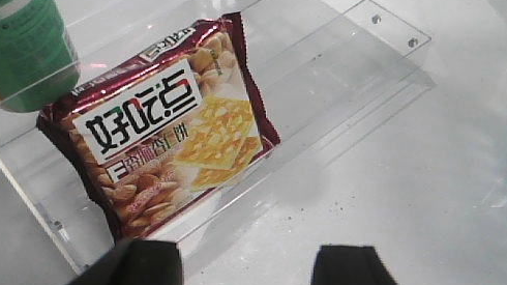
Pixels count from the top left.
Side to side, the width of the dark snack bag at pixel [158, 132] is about 5.3 inches.
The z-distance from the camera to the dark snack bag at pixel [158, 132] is 12.9 inches.
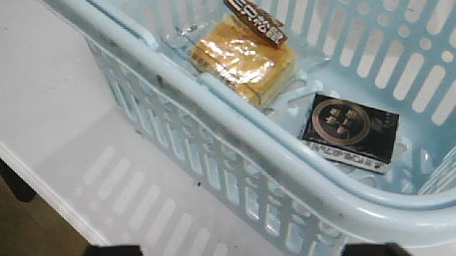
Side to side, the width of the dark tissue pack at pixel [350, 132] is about 2.8 inches.
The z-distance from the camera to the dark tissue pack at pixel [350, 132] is 15.9 inches.
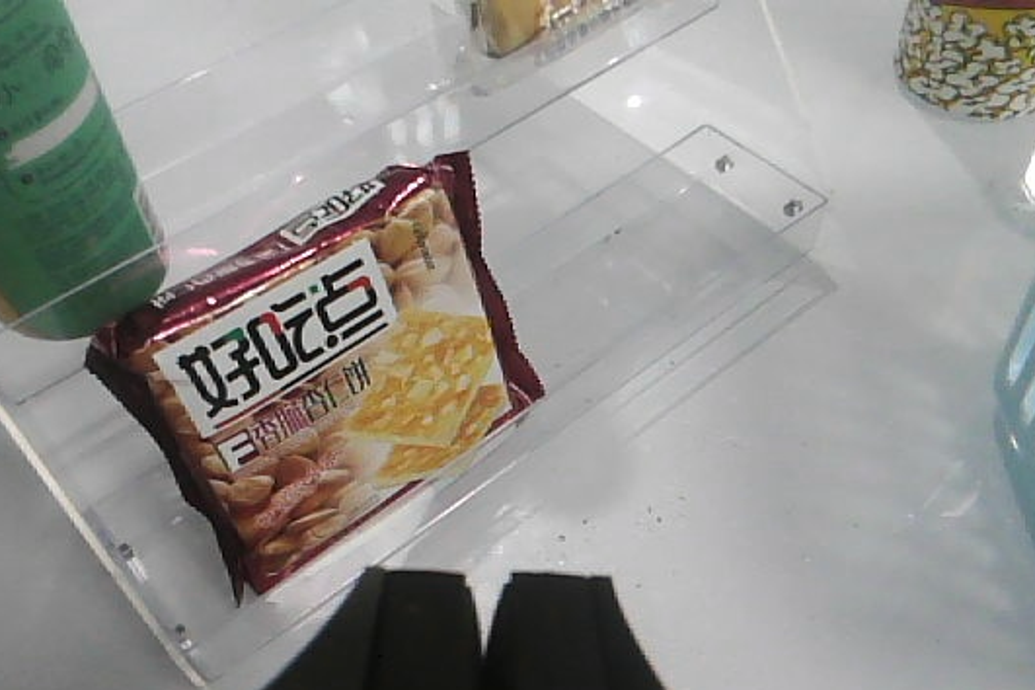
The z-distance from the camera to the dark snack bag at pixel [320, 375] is 13.0 inches.
